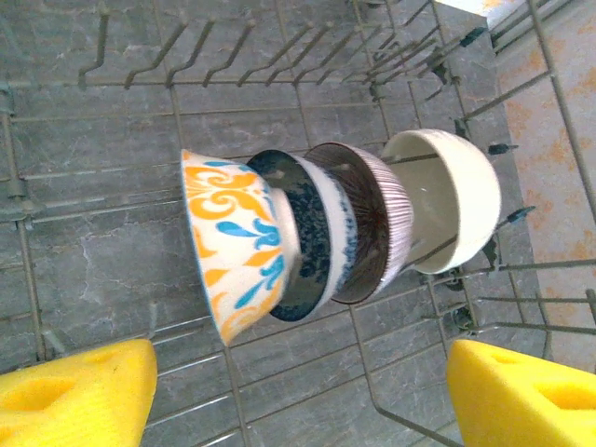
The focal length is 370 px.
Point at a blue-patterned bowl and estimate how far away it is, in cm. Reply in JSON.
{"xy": [323, 214], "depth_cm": 20.7}
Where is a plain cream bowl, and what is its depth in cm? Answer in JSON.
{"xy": [460, 177], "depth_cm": 24.2}
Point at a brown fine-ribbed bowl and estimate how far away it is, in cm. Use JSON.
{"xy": [382, 205], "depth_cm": 21.7}
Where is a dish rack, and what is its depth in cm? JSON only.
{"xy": [350, 376], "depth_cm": 33.2}
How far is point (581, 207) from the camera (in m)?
0.471
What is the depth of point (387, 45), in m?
0.437
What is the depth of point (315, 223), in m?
0.208
